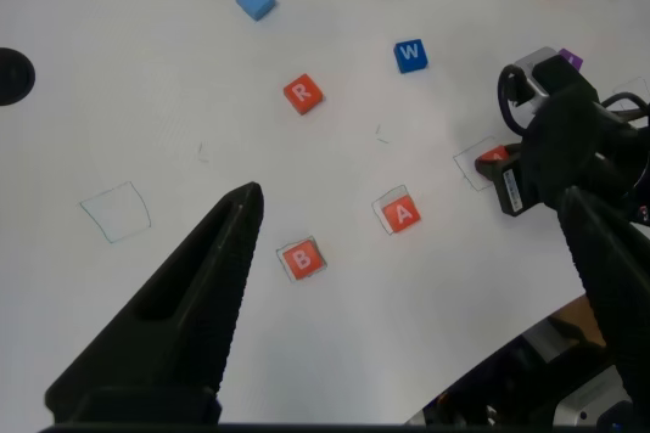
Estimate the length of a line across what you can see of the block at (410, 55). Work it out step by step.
Real span ≈ 3.2 cm
Edges: (407, 42), (414, 70)
Span in pixels = √((414 − 407)² + (70 − 42)²) = 29 px
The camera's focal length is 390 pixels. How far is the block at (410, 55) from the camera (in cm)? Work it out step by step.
Depth = focal length × real span ÷ span in pixels = 390 × 3.2 ÷ 29 = 43.0 cm
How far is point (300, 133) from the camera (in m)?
0.417
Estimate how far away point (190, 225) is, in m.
0.388
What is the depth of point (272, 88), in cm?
41.8
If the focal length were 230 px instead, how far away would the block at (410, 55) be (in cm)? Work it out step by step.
Depth = focal length × real span ÷ span in pixels = 230 × 3.2 ÷ 29 = 25.4 cm
